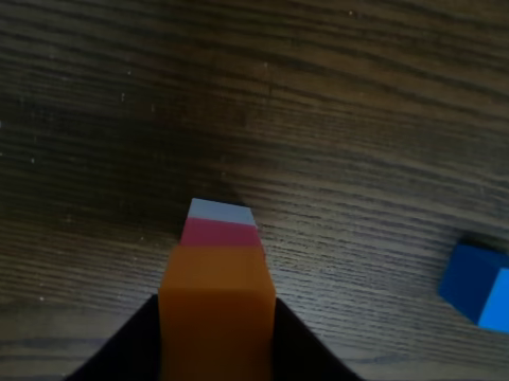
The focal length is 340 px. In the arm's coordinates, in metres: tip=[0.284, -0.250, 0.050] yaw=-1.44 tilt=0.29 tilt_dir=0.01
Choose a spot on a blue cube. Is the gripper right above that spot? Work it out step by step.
Blue cube: at (503, 292)
Going straight down, the gripper lands at: (213, 317)
Gap right in the image: about 0.113 m
Gap up in the image: about -0.007 m (measured in the arm's xy plane; from this camera angle, the point appears above the landing spot)
Image right, in the arm's axes = (cos(yaw), sin(yaw)) = (cos(-1.44), sin(-1.44)) = (0.130, -0.991)
Image up, in the arm's axes = (-sin(yaw), cos(yaw)) = (0.991, 0.130)
Move = gap right * image right + gap up * image up = 0.113 * (0.130, -0.991) + (-0.007) * (0.991, 0.130) = (0.008, -0.113) m
Goal = tip + move = (0.284, -0.250) + (0.008, -0.113) = (0.292, -0.363) m
Length of the move = sqrt(0.008^2 + (-0.113)^2) = 0.113 m
Lined up (within 0.02 m)? 0.113 >= 0.02, so no
